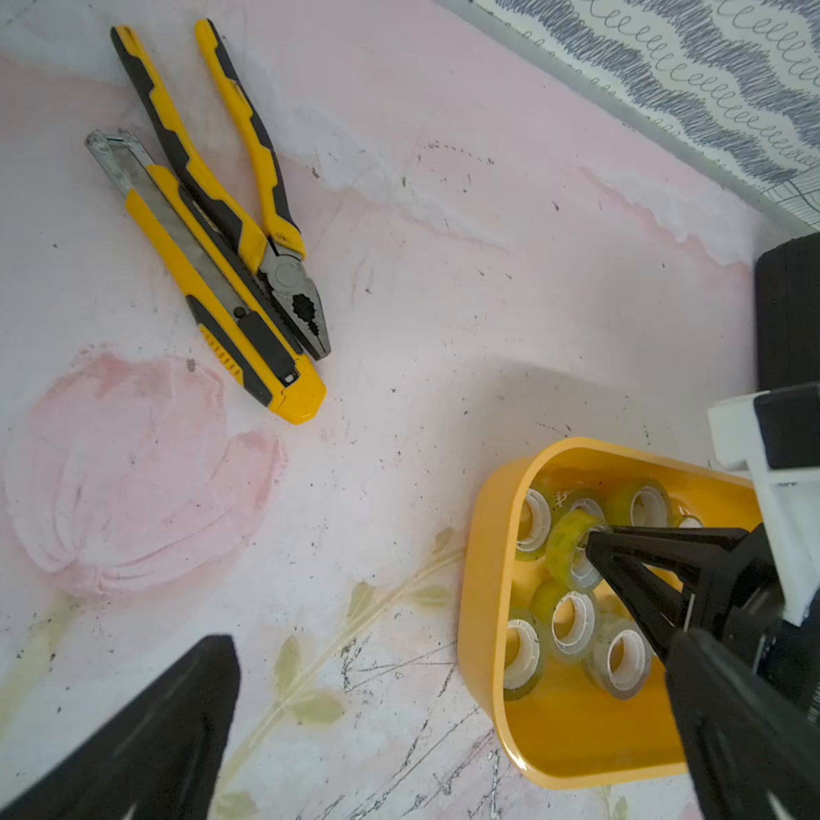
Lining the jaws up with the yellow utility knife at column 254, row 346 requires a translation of 99 mm left and 7 mm up.
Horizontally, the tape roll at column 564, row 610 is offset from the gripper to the right.
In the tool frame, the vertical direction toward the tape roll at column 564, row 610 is down.
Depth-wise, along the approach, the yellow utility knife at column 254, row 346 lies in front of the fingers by 154 mm.
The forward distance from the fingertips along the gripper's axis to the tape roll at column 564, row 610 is 155 mm.
